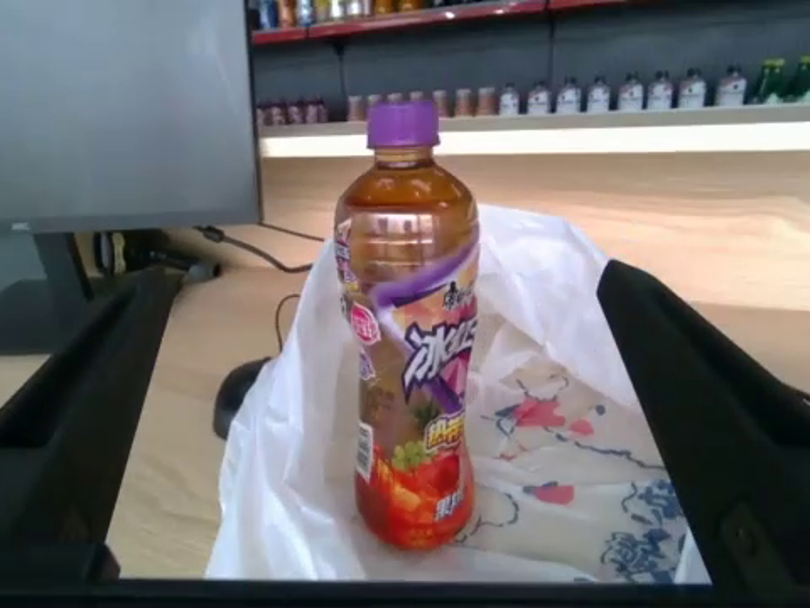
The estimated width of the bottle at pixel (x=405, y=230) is 5.5 centimetres.
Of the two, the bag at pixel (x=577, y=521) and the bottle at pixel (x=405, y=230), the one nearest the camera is the bottle.
